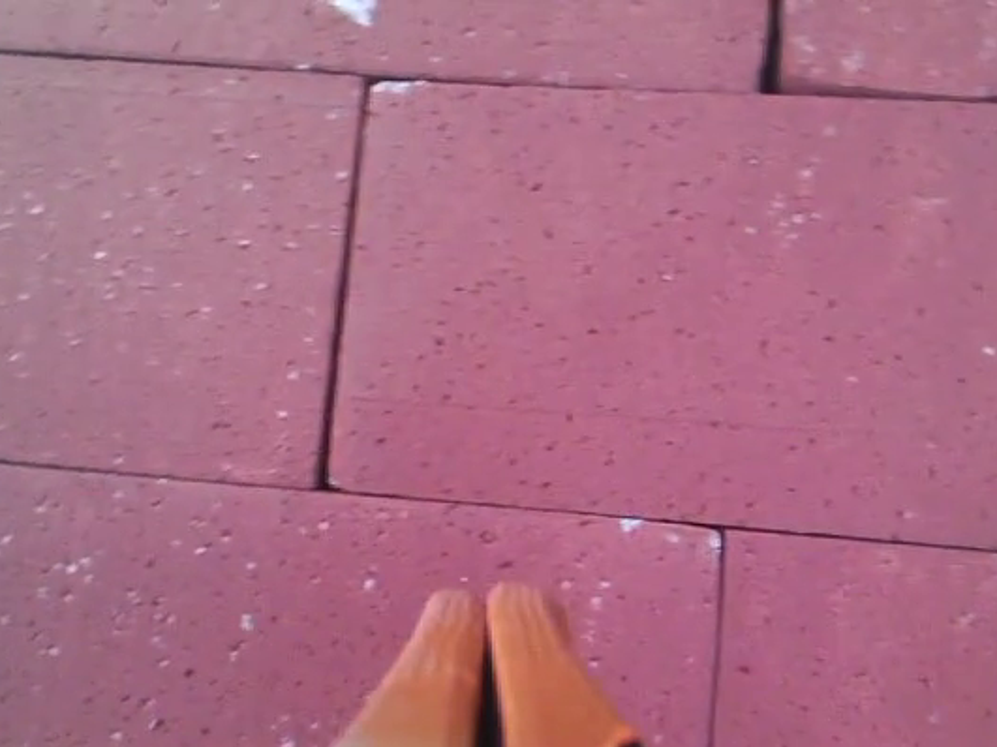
Camera-to-brick at pixel (650, 304) range?
[A] 2.4 inches
[B] 10.1 inches
[C] 4.9 inches
B
how much up/down does the arm need to go, in the end effector's frame, to face the brick at pixel (650, 304) straight on
Report lengths in inches.
up by 0.4 inches
Sideways distance, fingertips to the brick at pixel (650, 304)?
[A] right by 1.8 inches
[B] left by 1.8 inches
A
